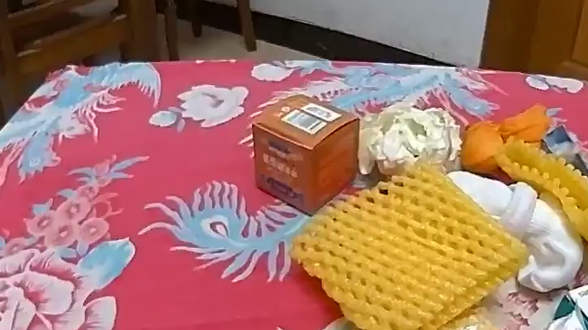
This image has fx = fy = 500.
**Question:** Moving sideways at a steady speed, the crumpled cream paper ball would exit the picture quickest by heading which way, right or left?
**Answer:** right

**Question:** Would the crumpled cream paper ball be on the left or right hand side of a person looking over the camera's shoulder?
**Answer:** right

